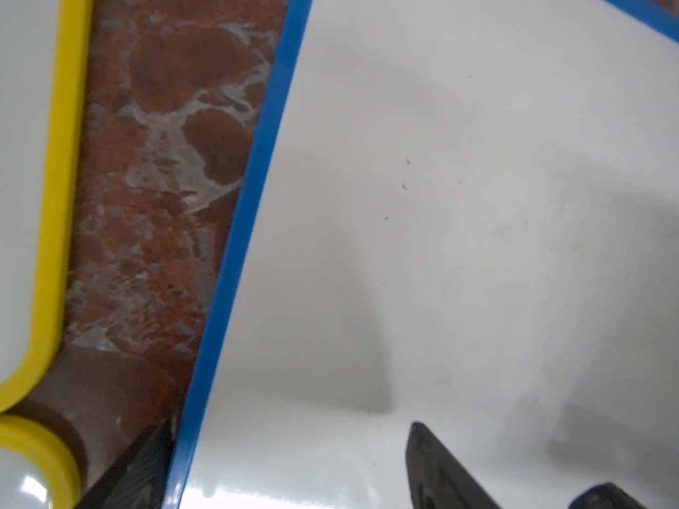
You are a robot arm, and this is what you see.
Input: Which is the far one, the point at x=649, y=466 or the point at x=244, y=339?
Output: The point at x=649, y=466.
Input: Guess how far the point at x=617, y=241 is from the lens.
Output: ~14.1cm.
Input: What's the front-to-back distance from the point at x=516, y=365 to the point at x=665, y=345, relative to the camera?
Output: ~2.4cm.
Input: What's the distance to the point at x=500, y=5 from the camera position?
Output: ~11.4cm.
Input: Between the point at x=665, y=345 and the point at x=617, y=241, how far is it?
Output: ~4.7cm.
